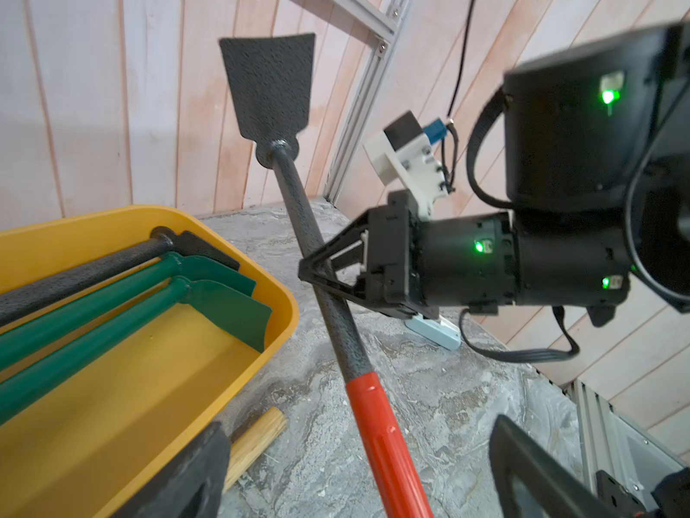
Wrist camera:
Could you estimate how far the hoe at x=296, y=198 is from the camera (cm)?
25.4
If you measured straight from the yellow box at x=286, y=309 to the hoe at x=296, y=198 with a ruler, what would you get (cm)?
13.5
Of the spot at pixel x=163, y=302 and the spot at pixel x=530, y=292, which is a longer way from the camera?
spot at pixel x=163, y=302
From where this photo was taken, how far away is the yellow box at x=286, y=309 (cm)?
33.7
What's the depth to the spot at pixel x=279, y=426 (cm)?
28.9
